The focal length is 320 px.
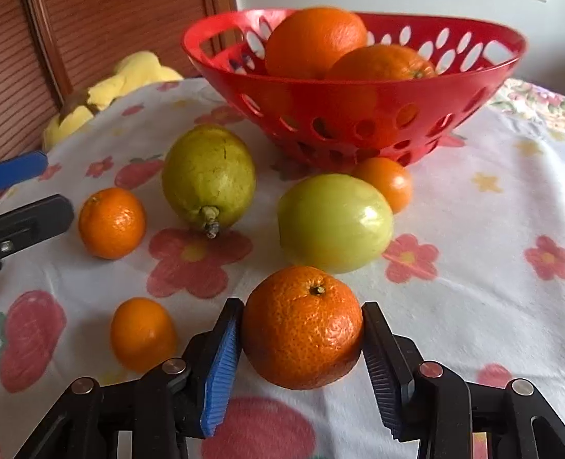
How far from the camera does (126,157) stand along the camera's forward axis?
281 mm

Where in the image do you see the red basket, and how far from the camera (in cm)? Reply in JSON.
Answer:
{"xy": [356, 109], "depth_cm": 13.3}

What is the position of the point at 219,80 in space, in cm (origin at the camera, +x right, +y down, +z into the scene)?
(-3.4, -7.8, 15.2)

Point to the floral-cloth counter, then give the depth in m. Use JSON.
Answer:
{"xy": [491, 275], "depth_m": 0.144}

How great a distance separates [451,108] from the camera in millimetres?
134

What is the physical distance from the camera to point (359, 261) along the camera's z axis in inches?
5.51

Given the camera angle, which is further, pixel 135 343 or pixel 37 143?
pixel 37 143

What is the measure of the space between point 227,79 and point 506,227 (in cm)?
18.5

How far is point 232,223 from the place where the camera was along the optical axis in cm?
18.1

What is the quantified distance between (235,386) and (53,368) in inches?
4.45

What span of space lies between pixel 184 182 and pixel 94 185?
0.15 metres

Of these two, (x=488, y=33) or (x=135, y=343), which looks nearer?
(x=135, y=343)

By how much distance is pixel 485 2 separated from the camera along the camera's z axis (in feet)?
3.83

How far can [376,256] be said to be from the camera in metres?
0.14

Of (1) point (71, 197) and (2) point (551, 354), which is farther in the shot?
(1) point (71, 197)

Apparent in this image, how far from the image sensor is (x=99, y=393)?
0.222 feet

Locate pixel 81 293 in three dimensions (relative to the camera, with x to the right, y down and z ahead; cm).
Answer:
(-12.9, 4.1, 17.2)

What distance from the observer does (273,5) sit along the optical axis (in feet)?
5.84
